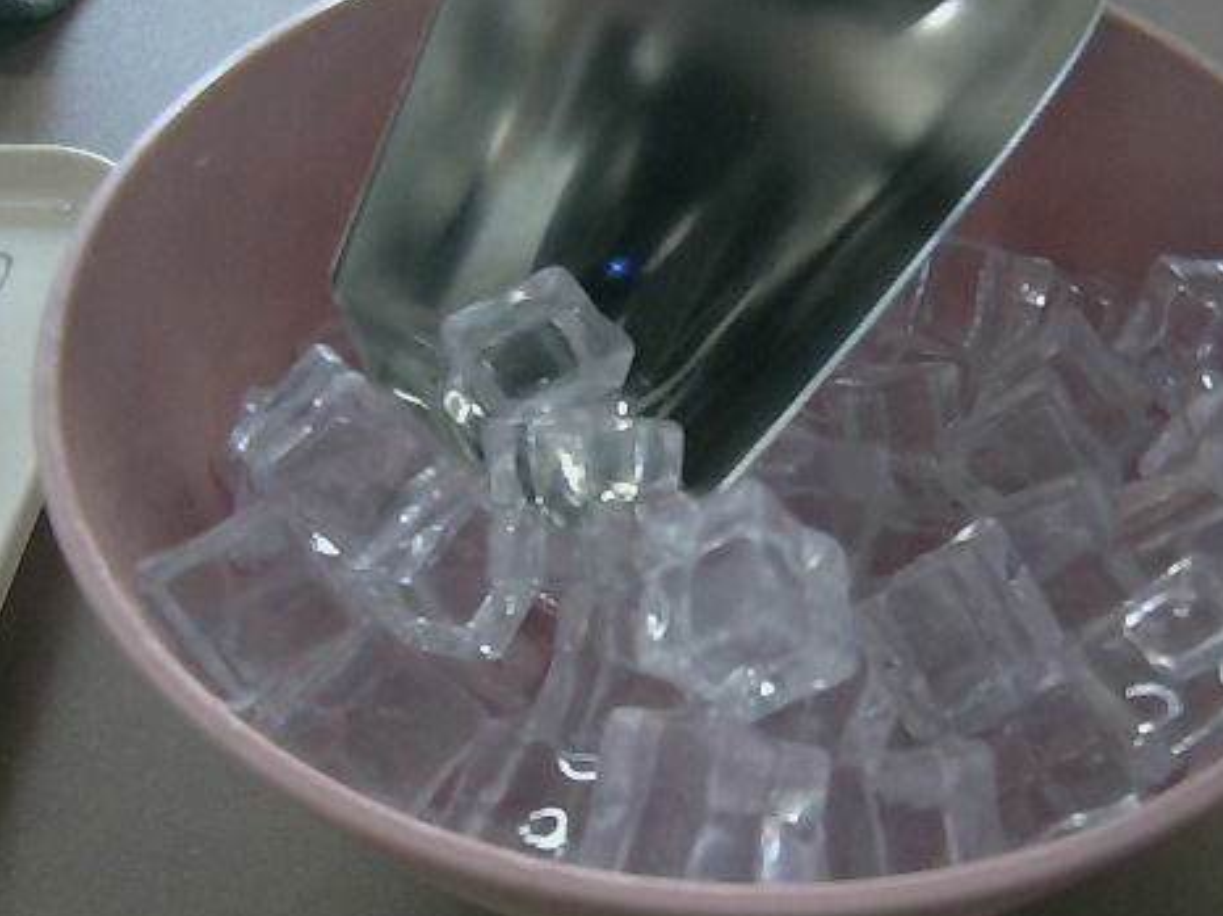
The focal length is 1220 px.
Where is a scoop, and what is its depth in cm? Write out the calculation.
Position in the image: (712, 87)
Opposite edges: (438, 2), (962, 212)
Size in pixels = √((962 - 438)² + (212 - 2)²) = 565 px
Physical size ≈ 9.2 cm
Depth = focal length · physical size / size in pixels = 1220 · 9.2 / 565 = 19.9 cm
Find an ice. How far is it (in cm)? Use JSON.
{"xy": [665, 770], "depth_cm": 15.7}
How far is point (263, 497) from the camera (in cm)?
18.9
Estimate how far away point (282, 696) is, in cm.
16.2
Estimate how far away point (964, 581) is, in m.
0.176
